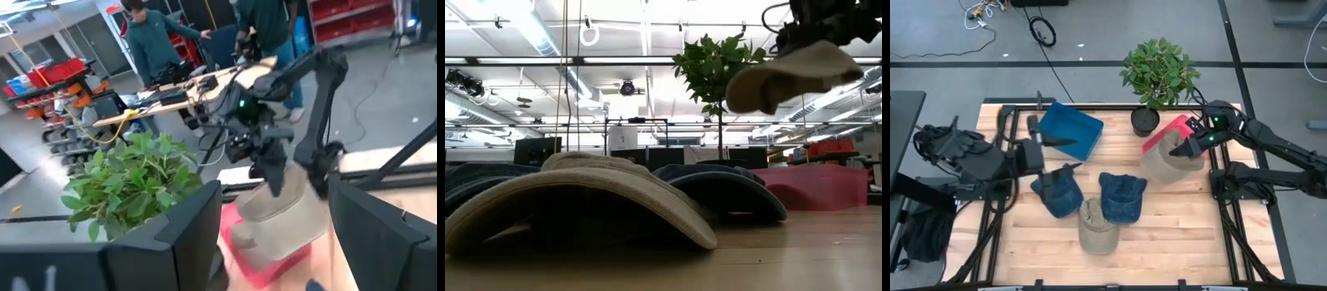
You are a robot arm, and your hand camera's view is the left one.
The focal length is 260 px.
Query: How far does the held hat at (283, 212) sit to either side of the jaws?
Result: 4.9 cm right
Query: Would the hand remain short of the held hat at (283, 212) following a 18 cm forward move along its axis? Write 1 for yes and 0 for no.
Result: 1
